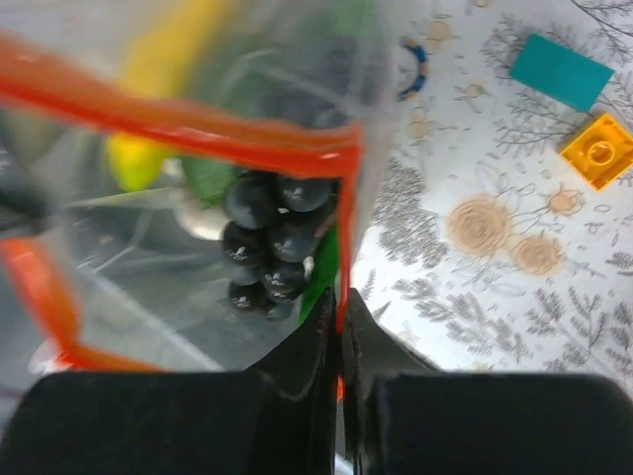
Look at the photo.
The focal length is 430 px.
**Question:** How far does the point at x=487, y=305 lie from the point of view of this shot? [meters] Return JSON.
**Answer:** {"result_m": 0.296}

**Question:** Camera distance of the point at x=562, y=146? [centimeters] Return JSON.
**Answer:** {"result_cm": 25.1}

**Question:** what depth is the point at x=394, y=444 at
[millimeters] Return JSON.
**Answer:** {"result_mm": 30}

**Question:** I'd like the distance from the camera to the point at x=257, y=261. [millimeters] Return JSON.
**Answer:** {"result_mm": 198}

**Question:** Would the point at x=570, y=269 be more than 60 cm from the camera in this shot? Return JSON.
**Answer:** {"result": false}

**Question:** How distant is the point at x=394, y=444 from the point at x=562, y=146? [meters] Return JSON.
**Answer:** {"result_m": 0.273}

